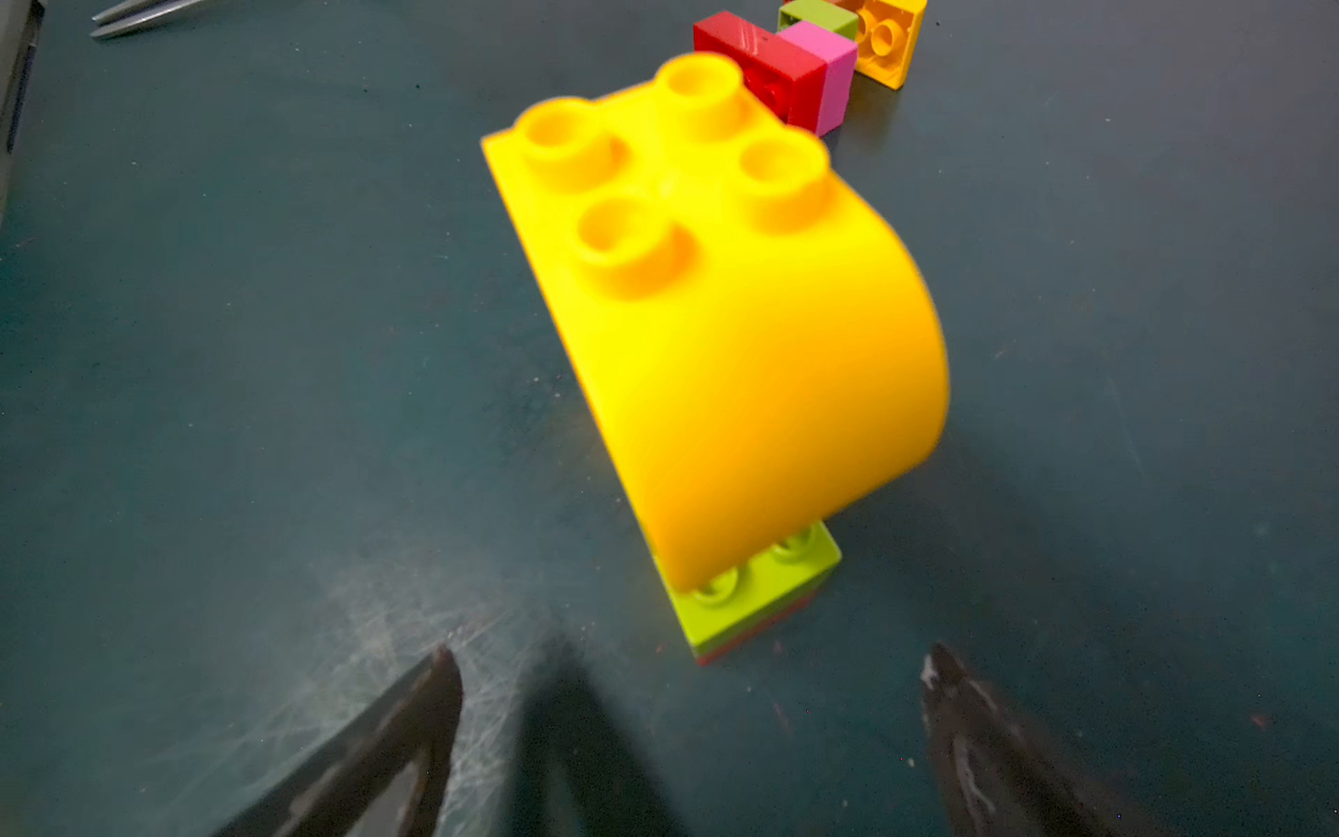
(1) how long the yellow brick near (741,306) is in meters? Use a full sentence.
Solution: The longest measurement of the yellow brick near (741,306) is around 0.068 m.
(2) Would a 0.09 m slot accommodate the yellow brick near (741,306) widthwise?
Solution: Yes
